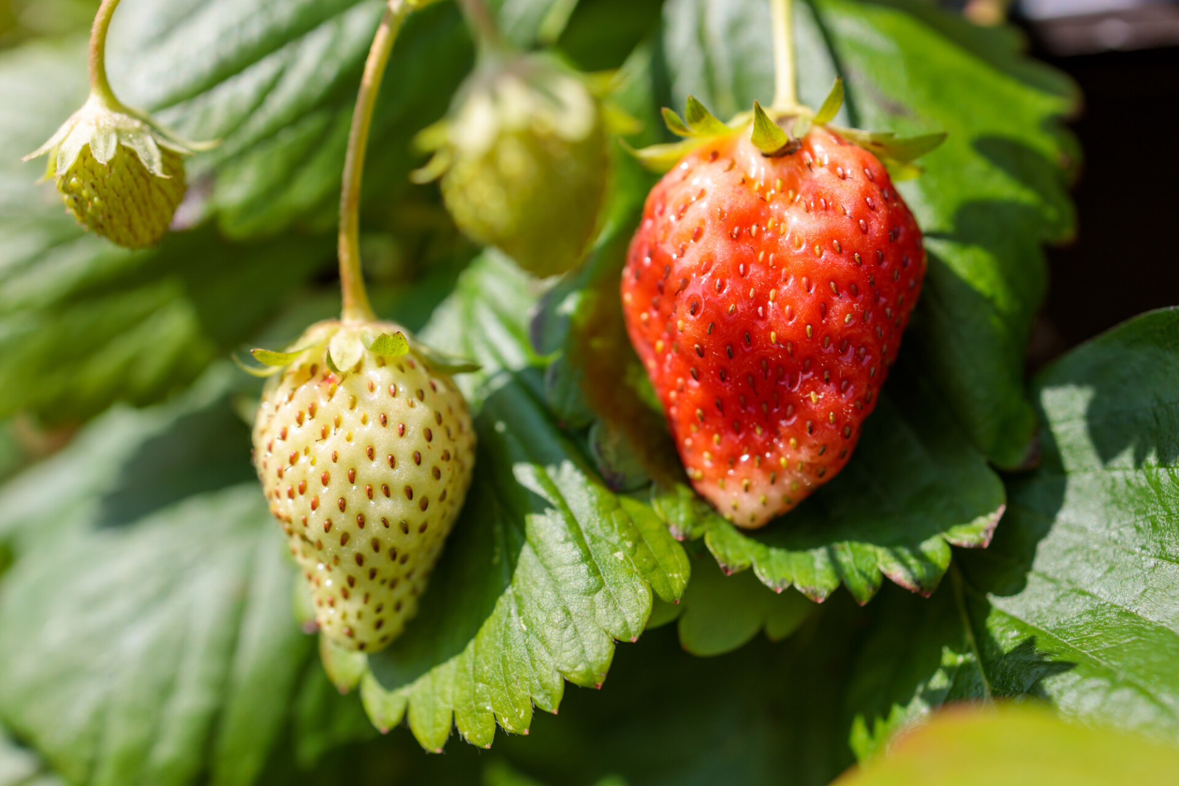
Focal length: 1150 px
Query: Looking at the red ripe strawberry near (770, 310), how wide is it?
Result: 1.1 in
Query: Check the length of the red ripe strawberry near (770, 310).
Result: 1.6 in
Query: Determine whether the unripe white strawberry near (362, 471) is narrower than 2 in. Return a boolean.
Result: True
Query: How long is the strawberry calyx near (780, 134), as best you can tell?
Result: 1.3 in
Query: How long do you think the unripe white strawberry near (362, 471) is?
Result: 1.3 in
